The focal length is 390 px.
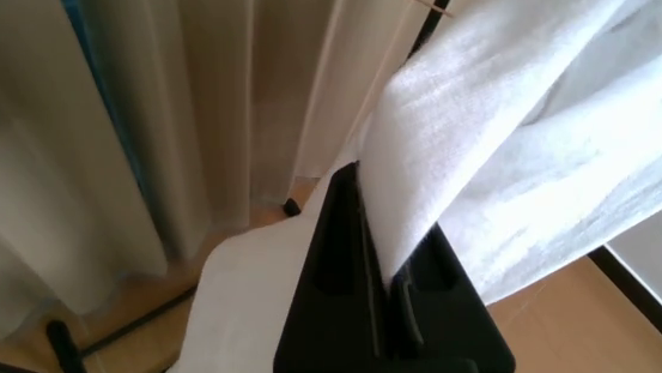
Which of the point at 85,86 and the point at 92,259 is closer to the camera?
the point at 85,86

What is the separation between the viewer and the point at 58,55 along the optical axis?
493mm

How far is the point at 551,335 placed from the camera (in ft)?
4.558

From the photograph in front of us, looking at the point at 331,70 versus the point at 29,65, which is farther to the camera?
the point at 331,70

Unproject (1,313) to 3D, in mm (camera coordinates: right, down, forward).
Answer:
(-780, 302, 922)

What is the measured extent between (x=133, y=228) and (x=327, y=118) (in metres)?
0.574

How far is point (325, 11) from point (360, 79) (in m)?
0.313

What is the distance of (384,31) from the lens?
874 mm

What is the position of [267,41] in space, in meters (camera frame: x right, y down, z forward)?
(-0.117, -0.269, 0.723)

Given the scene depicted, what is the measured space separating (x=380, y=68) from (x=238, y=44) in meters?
0.433

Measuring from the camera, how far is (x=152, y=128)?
67.9 cm

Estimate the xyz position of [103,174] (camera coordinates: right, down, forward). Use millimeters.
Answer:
(-414, -22, 711)

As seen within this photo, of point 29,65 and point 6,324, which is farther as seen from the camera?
point 6,324

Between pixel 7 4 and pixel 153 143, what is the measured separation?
12.34 inches

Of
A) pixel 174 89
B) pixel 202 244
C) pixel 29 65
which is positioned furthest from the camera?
pixel 202 244

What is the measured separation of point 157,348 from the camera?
1107mm

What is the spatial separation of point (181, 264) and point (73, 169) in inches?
23.93

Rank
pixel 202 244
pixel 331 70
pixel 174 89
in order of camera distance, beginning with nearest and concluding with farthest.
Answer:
pixel 174 89
pixel 331 70
pixel 202 244

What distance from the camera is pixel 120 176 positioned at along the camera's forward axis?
0.727 meters

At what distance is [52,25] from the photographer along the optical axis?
0.457m

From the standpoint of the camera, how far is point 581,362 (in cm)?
135.1

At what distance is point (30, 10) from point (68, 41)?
4.9 centimetres

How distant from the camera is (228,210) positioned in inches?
46.57
